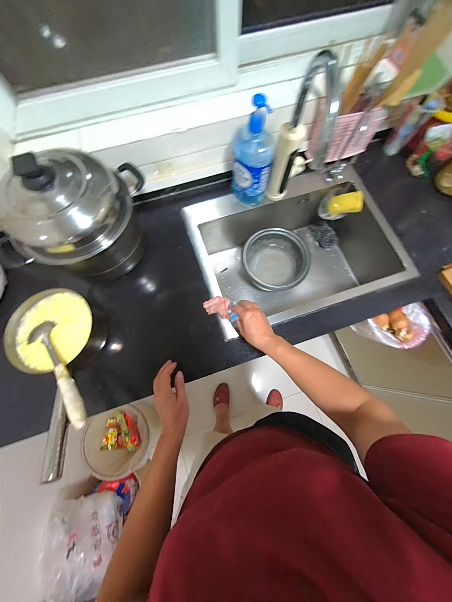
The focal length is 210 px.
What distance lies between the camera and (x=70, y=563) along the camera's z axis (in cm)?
64.2

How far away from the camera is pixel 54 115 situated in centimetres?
52.5

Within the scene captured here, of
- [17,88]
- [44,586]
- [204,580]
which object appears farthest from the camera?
[44,586]

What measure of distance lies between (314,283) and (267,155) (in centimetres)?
48.2

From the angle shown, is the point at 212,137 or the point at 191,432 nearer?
the point at 212,137

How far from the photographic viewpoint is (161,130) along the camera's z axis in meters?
0.595

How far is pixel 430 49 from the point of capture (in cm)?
46.1

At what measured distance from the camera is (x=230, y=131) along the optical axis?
0.605 m

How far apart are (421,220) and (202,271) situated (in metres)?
0.799

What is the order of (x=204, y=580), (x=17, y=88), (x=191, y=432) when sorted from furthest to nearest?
(x=191, y=432) → (x=17, y=88) → (x=204, y=580)

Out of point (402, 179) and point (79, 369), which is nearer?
point (79, 369)

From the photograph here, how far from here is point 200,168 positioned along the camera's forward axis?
667 mm

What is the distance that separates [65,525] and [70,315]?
0.705 m

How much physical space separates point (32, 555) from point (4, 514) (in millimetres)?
154

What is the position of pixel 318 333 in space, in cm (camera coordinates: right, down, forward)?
(25.9, 9.0, 59.8)

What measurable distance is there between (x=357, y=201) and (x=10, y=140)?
94.8cm

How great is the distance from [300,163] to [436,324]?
595 mm

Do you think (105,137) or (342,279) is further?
(342,279)

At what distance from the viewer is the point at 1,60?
437 mm

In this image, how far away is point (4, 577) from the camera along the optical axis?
589mm

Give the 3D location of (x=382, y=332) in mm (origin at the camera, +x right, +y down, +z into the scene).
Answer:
(462, 93, 634)

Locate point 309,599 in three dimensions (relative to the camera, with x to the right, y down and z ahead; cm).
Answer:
(6.1, 22.0, 15.8)

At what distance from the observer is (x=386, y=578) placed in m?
0.152
